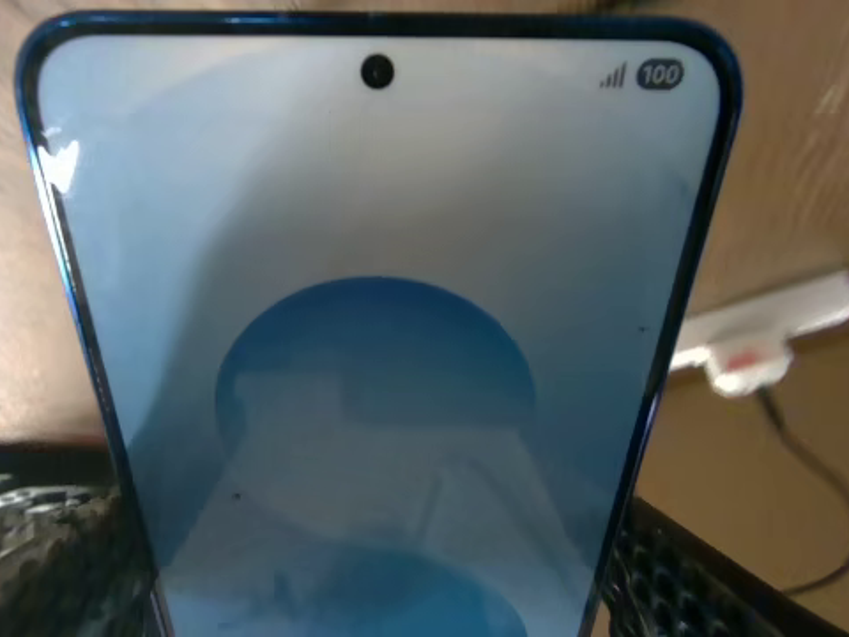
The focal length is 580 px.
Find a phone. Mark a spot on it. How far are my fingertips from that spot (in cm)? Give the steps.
Where the fingertips would meet: pixel (382, 522), depth: about 9.5 cm
Phone: pixel (377, 204), depth: about 6.4 cm
Forward = object depth - fingertip depth = 6.4 - 9.5 = -3.1 cm
Right of the fingertips: about 0.0 cm
Down from the fingertips: about -4.6 cm
Straight-line distance = sqrt(forward^2 + right^2 + down^2) = sqrt((-3.1)^2 + 0.0^2 + (-4.6)^2) = 5.5 cm
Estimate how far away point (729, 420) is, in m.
0.772
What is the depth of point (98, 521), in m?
0.078
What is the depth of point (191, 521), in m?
0.086
